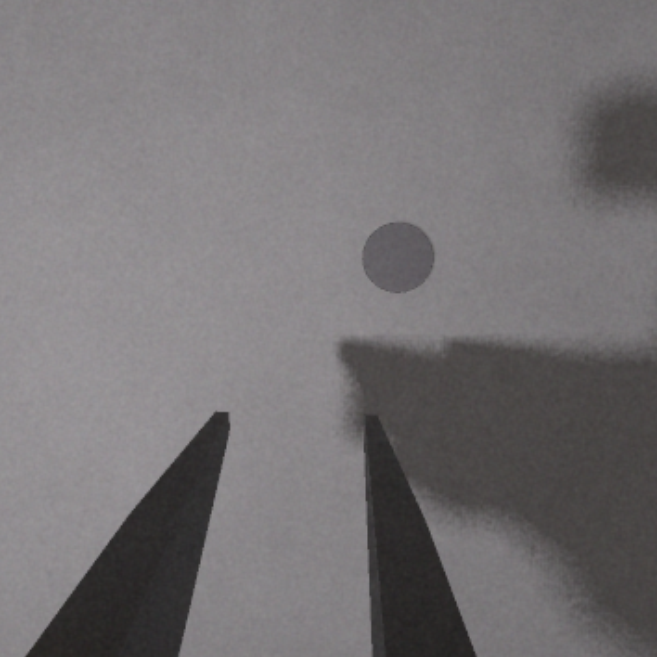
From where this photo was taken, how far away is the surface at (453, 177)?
Roughly 9.1 in

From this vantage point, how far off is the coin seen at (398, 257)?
Roughly 9.1 in

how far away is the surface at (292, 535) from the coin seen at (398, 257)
Roughly 4.1 in

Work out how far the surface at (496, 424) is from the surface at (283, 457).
Roughly 3.0 in

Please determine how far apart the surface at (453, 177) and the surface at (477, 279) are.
Roughly 1.4 in

